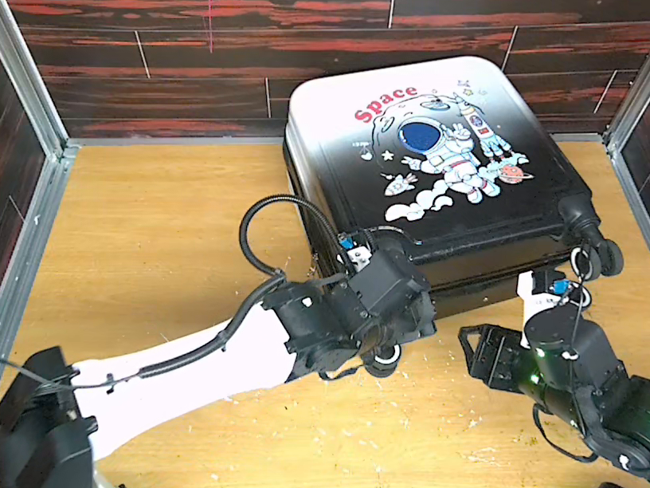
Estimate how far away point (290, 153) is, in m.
1.000
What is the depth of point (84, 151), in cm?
123.2
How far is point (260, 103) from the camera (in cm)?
117.8
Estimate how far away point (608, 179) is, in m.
1.167
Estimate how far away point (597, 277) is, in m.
0.820
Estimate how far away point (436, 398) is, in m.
0.890
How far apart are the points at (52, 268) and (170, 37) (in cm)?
46.3
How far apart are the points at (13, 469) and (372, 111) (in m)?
0.690
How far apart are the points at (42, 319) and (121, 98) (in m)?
0.448
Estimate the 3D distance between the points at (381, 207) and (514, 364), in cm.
27.3
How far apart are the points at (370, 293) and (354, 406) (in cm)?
38.0
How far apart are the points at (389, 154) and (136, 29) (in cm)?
51.1
